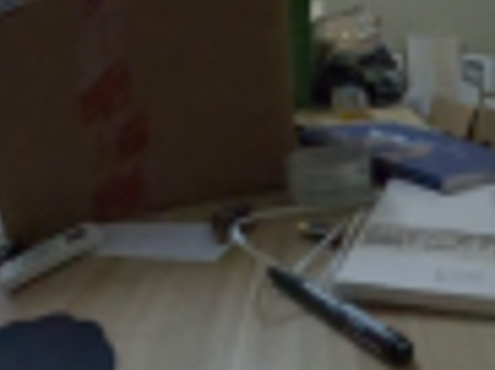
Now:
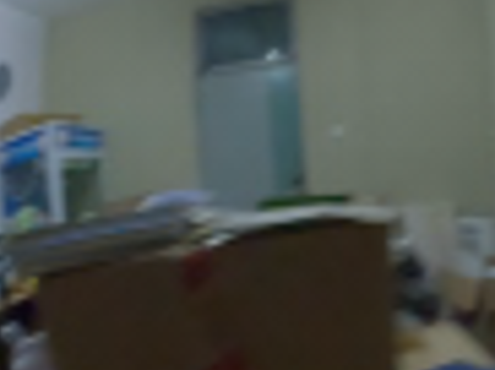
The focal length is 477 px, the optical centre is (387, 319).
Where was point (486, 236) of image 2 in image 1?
[489, 73]
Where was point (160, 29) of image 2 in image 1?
out of view
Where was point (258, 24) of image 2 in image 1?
out of view
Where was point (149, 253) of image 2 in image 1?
out of view
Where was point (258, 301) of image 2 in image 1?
[146, 15]
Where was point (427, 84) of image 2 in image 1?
out of view
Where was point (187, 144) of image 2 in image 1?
out of view
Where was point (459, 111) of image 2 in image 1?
out of view
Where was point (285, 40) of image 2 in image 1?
out of view
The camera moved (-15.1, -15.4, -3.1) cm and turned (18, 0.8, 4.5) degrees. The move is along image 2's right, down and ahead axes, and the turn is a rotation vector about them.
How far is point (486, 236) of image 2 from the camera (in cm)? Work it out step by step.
Same point in image 1: (489, 73)
Lens distortion: too large to triangulate
Depth ≈ 335.5 cm
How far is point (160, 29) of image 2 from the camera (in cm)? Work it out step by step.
Same point in image 1: out of view, so can't triangulate
Depth ≈ 323.8 cm
